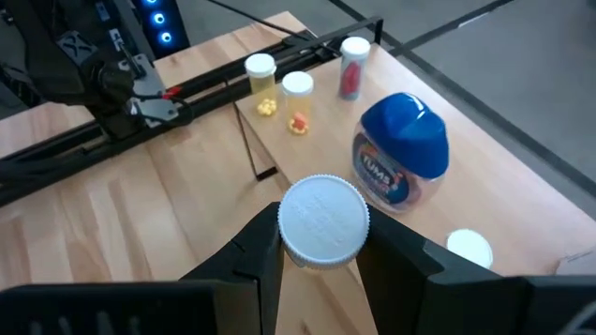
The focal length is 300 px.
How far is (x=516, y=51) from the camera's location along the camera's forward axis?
6.148 feet

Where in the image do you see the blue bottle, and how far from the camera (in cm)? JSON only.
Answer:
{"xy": [404, 160], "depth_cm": 20.1}

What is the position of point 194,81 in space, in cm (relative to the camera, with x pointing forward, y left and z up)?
(54.0, 18.4, 15.3)

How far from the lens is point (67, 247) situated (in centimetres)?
40.2

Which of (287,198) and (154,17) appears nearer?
(287,198)

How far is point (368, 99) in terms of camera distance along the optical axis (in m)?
0.33

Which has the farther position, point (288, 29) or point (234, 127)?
point (288, 29)

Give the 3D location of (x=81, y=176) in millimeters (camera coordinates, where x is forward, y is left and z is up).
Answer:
(462, 332, -14)

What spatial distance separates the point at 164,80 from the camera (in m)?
0.57

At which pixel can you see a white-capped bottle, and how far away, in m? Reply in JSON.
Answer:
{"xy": [324, 218], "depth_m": 0.090}

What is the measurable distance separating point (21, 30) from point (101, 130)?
176 mm

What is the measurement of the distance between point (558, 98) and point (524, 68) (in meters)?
0.27

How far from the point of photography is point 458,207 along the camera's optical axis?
0.26 m

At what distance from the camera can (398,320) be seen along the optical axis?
72mm

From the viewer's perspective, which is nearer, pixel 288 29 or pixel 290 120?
pixel 290 120

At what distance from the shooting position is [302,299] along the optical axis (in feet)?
1.18

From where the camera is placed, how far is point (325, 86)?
0.34m

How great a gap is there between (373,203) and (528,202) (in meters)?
0.13

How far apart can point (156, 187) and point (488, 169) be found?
41.9 cm
